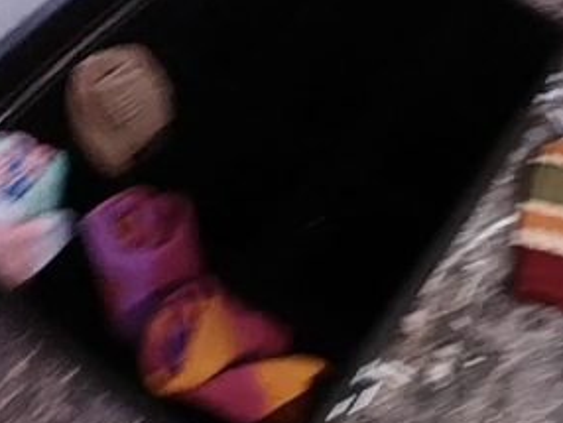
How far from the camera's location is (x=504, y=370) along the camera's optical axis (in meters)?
0.369

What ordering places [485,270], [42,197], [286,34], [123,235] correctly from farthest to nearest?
[286,34]
[485,270]
[42,197]
[123,235]

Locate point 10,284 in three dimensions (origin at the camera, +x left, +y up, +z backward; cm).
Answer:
(14.4, -3.6, -33.8)

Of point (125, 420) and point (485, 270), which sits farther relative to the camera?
point (485, 270)

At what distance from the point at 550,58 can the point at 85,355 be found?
32.9 centimetres

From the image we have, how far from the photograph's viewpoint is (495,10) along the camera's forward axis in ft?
1.408

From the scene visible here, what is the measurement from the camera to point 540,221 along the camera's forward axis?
0.412m

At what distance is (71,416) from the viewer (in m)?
0.357

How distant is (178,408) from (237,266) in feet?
0.300

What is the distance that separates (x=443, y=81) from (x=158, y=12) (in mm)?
189

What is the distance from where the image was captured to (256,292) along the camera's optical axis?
35.7cm

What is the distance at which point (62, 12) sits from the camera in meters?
0.385

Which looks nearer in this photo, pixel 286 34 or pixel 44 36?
pixel 44 36

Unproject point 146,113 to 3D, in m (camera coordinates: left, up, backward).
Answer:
(0.079, 0.057, -0.389)

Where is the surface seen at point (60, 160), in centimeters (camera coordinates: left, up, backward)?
(11.8, 2.7, -34.7)

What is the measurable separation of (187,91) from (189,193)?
2.87 inches

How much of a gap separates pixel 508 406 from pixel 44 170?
285 mm

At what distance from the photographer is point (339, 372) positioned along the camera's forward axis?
0.297 metres

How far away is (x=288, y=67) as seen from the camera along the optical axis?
425 mm

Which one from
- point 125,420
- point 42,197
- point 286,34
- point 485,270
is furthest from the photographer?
point 286,34

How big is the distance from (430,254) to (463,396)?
9.5cm

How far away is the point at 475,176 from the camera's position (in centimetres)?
34.8
